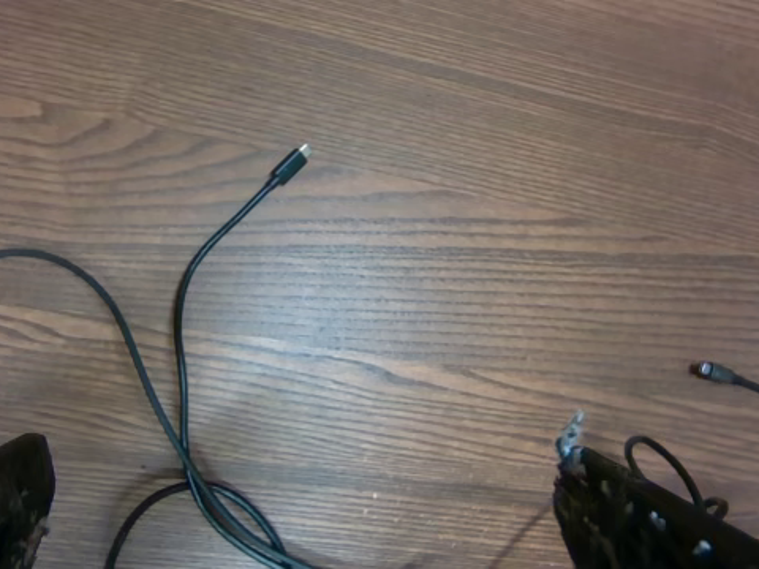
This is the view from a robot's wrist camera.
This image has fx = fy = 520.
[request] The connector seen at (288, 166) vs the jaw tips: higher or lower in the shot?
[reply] higher
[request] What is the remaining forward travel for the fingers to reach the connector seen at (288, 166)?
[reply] 261 millimetres
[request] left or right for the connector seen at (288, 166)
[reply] left
